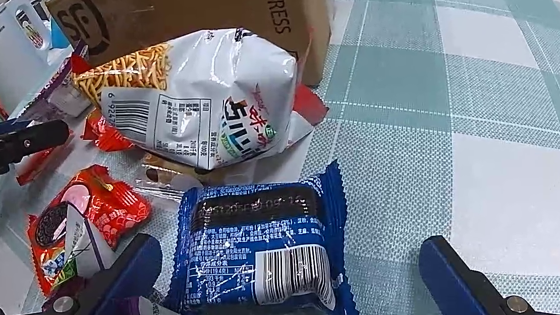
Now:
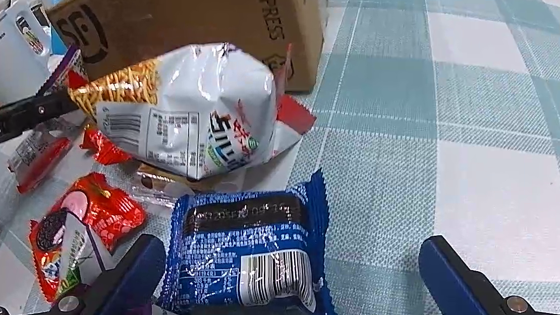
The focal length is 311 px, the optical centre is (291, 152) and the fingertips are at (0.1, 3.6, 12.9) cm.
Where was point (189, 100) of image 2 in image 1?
[201, 85]
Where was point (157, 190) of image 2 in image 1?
[163, 183]
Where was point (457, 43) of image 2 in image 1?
[466, 37]
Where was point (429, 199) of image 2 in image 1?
[445, 193]
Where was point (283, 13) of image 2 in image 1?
[290, 6]
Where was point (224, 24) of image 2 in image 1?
[229, 15]
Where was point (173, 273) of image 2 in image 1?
[181, 271]
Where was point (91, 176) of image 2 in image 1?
[93, 168]
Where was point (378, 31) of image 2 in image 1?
[387, 24]
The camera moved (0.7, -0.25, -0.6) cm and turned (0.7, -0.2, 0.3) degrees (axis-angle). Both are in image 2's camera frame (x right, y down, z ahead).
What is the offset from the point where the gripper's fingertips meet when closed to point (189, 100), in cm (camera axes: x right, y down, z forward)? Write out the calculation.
Same point in image 1: (201, 85)
Lens distortion: too large to triangulate
Depth by eye ≈ 11.7 cm
Right of the camera ≈ -4.1 cm
Down from the camera ≈ -2.1 cm
From the fingertips = (right, down, depth) − fingertips = (-4.1, -2.1, 11.7) − (0.1, 3.6, 12.9) = (-4.2, -5.7, -1.2) cm
Would the fingertips close on that exact spot? no
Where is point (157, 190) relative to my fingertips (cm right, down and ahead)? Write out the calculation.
Same point in image 1: (163, 183)
Lens distortion: small
Corrected for the turn = (163, 183) rotated by (-0.7, 0.2, -0.3) degrees = (164, 187)
Parallax in x = 164 − 157 = 7 px, too small to triangulate
Depth by eye ≈ 16.5 cm
Right of the camera ≈ -7.7 cm
Down from the camera ≈ 2.2 cm
From the fingertips = (right, down, depth) − fingertips = (-7.7, 2.2, 16.5) − (0.1, 3.6, 12.9) = (-7.8, -1.4, 3.6) cm
Would the fingertips close on that exact spot? no
